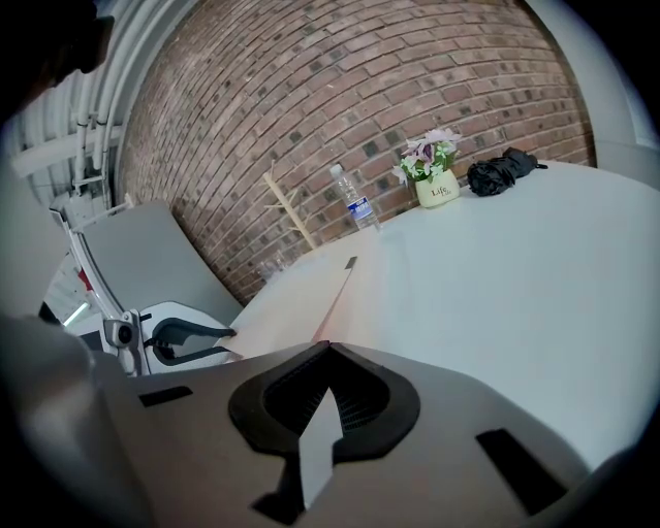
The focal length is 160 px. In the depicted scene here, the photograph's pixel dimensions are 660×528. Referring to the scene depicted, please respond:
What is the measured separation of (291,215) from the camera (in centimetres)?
49.0

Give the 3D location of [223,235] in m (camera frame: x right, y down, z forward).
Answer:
(-0.556, -0.149, 0.713)

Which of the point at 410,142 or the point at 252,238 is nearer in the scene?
the point at 410,142

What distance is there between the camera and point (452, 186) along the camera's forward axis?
1.071 feet

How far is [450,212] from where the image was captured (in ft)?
1.008

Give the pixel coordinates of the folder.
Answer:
[308, 293]

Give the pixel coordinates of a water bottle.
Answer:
[354,205]

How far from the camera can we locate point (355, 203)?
406mm

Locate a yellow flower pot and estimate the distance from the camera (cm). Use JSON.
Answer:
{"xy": [438, 186], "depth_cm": 33.8}

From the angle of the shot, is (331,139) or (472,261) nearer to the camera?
(472,261)

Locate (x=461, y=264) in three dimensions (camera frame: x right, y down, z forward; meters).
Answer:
(0.192, 0.001, 0.188)

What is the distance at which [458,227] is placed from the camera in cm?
25.4

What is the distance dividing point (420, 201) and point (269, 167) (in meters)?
0.540

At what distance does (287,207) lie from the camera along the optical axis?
0.479 meters

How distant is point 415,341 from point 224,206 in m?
0.840

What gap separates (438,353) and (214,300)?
971 mm

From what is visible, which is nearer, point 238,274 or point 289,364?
point 289,364

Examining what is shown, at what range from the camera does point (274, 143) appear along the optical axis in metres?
0.458

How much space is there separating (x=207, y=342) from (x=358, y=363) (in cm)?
89.5

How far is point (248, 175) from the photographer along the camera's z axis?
53.4cm
